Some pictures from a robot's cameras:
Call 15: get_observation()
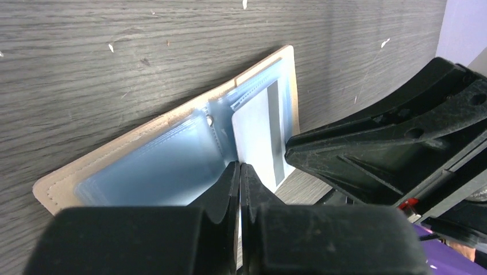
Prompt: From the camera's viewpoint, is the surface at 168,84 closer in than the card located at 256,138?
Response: yes

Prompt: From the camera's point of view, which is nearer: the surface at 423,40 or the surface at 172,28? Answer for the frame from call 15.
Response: surface at 172,28

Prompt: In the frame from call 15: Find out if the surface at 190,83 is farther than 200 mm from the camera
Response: no

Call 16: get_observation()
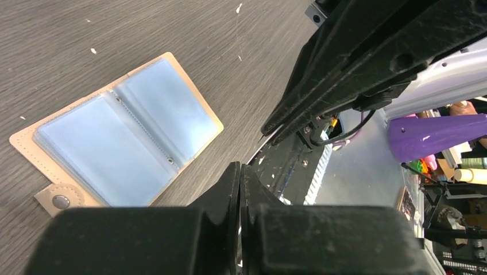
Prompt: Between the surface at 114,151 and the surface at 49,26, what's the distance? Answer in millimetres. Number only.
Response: 114

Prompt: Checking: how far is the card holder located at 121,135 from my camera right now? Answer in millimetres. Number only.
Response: 210

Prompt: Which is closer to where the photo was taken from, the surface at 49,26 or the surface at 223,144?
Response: surface at 49,26

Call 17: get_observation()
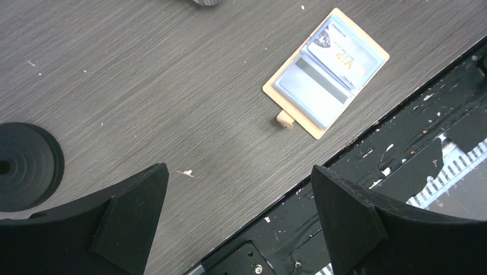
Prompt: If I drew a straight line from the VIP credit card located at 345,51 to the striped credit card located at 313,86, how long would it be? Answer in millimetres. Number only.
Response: 66

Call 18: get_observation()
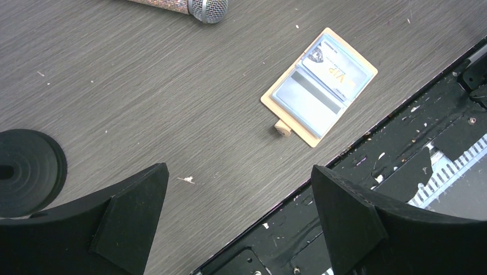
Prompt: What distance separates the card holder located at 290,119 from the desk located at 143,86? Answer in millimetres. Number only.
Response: 209

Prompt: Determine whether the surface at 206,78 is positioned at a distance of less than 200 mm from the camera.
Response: no

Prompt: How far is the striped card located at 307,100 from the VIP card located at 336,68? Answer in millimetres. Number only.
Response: 68

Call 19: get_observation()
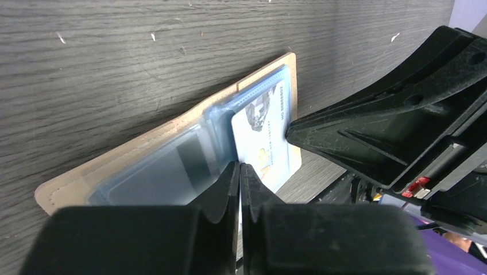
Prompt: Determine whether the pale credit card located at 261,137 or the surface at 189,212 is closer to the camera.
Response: surface at 189,212

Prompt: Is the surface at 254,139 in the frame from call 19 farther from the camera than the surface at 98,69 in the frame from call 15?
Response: yes

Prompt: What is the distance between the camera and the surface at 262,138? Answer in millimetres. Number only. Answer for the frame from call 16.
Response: 339

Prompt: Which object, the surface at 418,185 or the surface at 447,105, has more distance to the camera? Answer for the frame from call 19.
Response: surface at 418,185

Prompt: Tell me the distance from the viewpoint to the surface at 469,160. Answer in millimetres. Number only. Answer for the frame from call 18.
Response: 371

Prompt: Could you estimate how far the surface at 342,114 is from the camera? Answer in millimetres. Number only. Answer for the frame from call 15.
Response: 263

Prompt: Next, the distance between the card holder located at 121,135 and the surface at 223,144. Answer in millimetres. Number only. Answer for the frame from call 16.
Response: 116

